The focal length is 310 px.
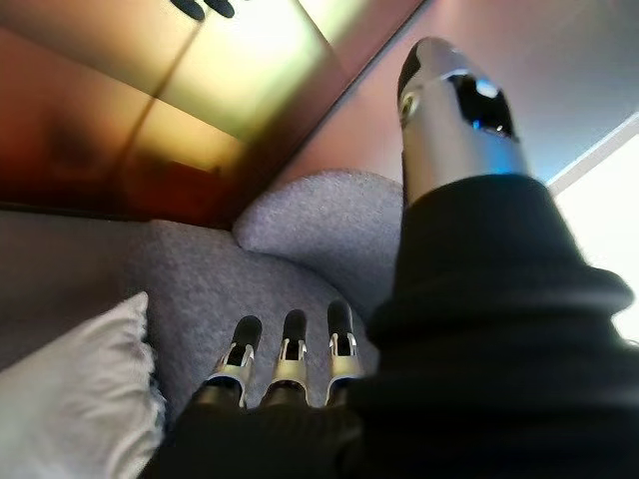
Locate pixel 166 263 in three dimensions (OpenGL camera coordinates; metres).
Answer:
(-0.240, -0.028, -0.483)

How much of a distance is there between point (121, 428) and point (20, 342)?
0.426 m

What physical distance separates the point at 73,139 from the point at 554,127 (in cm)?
132.4

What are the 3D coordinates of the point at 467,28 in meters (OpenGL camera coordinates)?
(0.478, 0.701, -0.984)

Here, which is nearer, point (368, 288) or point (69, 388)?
point (69, 388)

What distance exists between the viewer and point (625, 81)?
85.0 centimetres

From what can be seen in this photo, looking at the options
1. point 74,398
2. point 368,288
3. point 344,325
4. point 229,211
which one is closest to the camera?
point 344,325

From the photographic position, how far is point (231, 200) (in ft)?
4.062

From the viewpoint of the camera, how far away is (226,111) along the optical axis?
920 millimetres

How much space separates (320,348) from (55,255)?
68.1 cm

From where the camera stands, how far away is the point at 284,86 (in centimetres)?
97.4

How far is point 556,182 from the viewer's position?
99.9cm

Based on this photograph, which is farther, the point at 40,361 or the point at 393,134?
the point at 393,134

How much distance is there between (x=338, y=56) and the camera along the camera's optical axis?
101.3 cm

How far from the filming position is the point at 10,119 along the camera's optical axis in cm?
62.4

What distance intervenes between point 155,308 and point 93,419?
16.6cm

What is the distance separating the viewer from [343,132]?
45.47 inches

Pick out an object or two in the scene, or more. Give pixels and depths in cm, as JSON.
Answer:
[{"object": "cushion", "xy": [80, 400], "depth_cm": 33.4}]
